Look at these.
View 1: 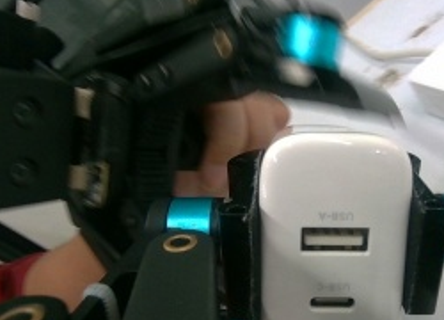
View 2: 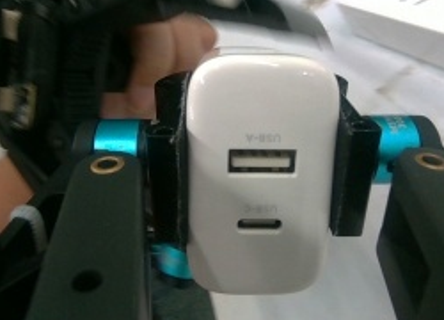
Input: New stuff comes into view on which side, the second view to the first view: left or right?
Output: left
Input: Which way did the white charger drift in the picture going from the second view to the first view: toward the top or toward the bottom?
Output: toward the bottom
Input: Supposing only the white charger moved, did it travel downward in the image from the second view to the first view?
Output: yes
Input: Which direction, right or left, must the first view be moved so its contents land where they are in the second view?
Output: left
